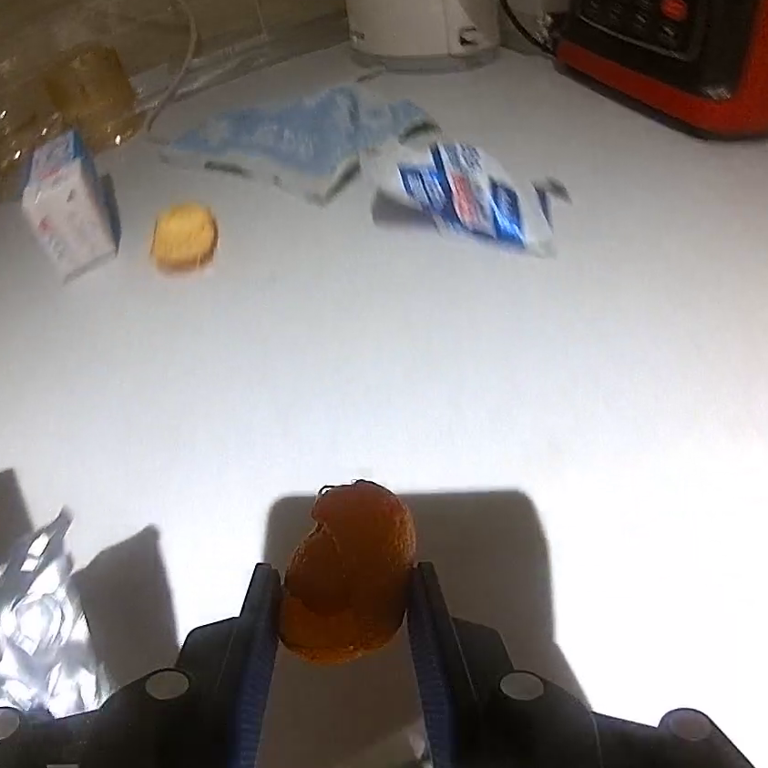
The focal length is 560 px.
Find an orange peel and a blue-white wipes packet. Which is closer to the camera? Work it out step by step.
Orange peel: at (349, 578), depth ≈ 11.1 cm
Blue-white wipes packet: at (465, 196), depth ≈ 26.9 cm
Compare the depths: 11.1 < 26.9
Closer: orange peel
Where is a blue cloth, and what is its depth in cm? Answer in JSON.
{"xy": [281, 133], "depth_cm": 35.0}
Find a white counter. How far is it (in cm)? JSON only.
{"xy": [525, 387], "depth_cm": 21.8}
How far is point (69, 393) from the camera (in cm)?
26.3
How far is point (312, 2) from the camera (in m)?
0.479
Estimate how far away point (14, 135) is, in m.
0.389
